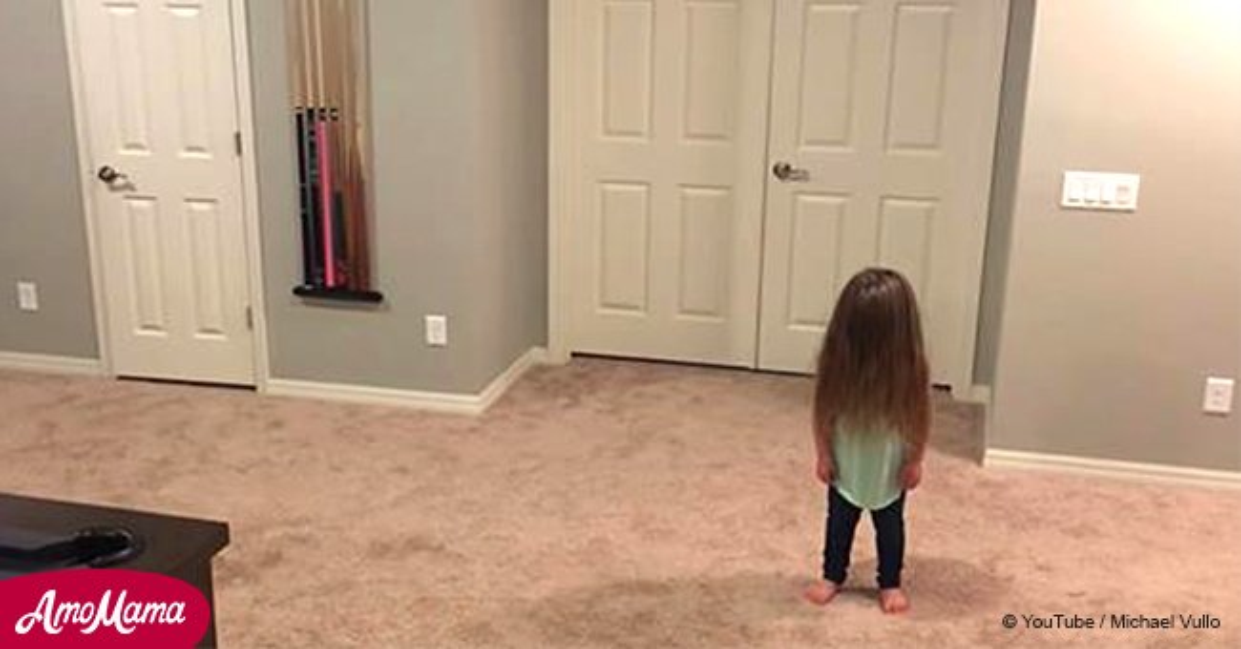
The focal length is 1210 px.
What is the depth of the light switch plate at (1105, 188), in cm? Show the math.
Edges: (1061, 188), (1139, 192)
Real size ≈ 24.2 cm
Size in pixels = √((1139 − 1061)² + (192 − 188)²) = 78 px
Depth = focal length × real size ÷ size in pixels = 1210 × 24.2 ÷ 78 = 375.4 cm
